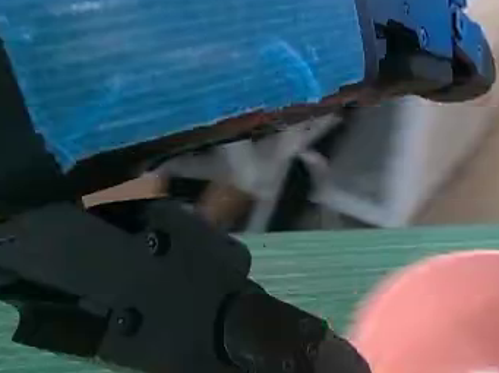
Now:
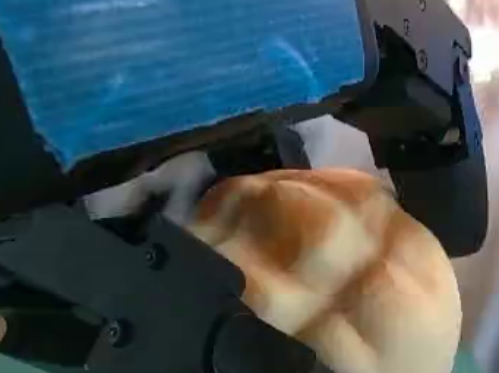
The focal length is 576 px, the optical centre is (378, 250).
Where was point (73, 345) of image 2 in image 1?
on the gripper
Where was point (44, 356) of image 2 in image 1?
on the gripper
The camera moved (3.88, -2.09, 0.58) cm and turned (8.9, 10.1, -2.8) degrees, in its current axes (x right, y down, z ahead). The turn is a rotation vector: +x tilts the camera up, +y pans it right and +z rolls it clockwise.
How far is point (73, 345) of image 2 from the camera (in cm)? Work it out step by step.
Same point in image 1: it moves with the camera, so can't triangulate
Depth ≈ 7.7 cm
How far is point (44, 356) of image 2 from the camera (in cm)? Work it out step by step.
Same point in image 1: it moves with the camera, so can't triangulate
Depth ≈ 7.7 cm
